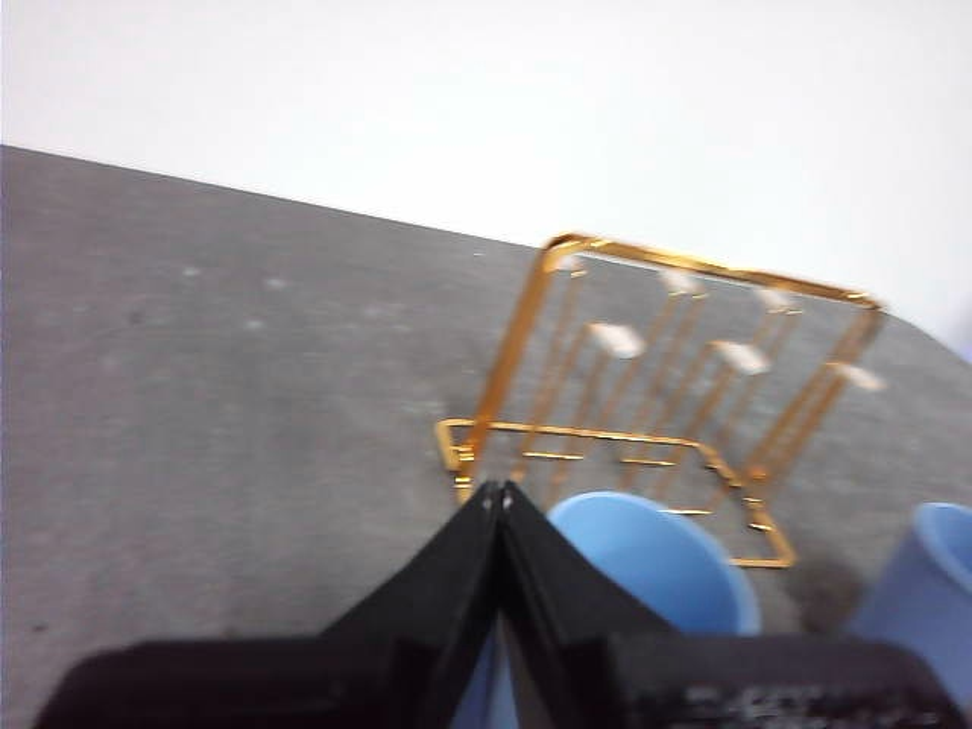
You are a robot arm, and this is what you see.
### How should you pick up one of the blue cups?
Grip it gently by the rim or sides so it doesn't get squashed or tip over.

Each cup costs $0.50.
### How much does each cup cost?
$0.50

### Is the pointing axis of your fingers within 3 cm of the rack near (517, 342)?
no

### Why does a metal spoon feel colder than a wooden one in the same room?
Metal conducts heat away from your hand faster than wood does.

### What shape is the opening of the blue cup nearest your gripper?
Round

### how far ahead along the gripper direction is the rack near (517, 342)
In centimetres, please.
25.2 cm

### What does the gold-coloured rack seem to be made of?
It seems to be made of metal wire or rods with a shiny gold finish.

